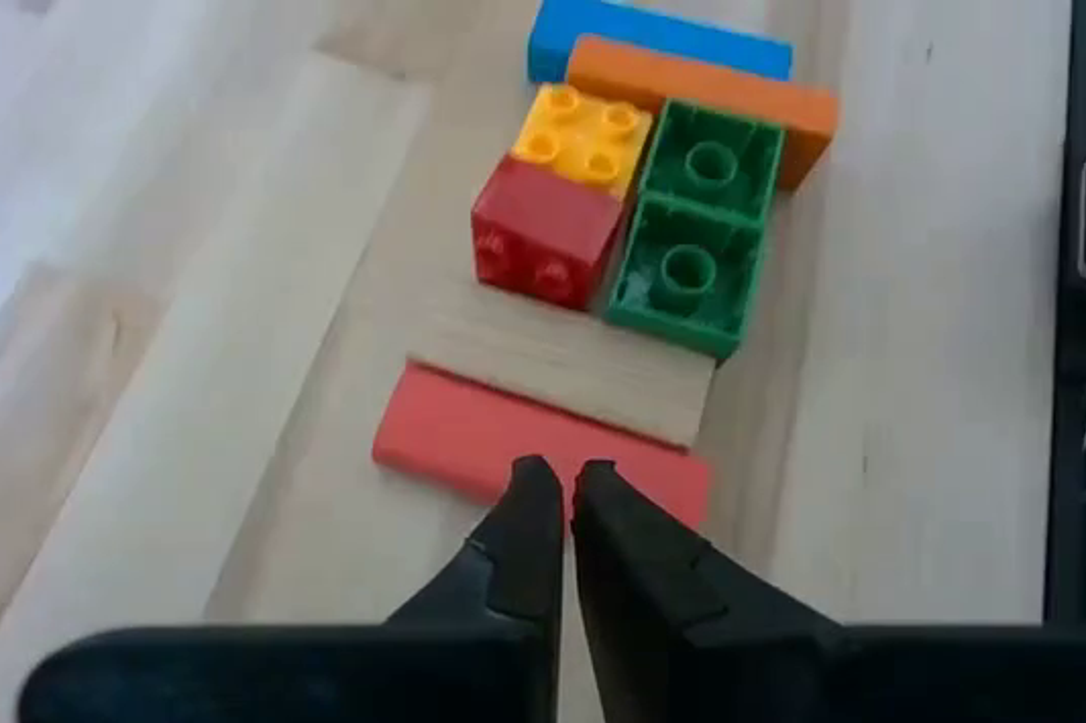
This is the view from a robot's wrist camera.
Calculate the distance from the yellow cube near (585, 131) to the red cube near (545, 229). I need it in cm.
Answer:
4.1
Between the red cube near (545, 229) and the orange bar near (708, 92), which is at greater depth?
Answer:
orange bar
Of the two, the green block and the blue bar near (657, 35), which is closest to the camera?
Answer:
green block
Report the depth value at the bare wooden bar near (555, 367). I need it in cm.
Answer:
15.9
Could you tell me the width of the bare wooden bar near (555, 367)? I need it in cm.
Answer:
2.4
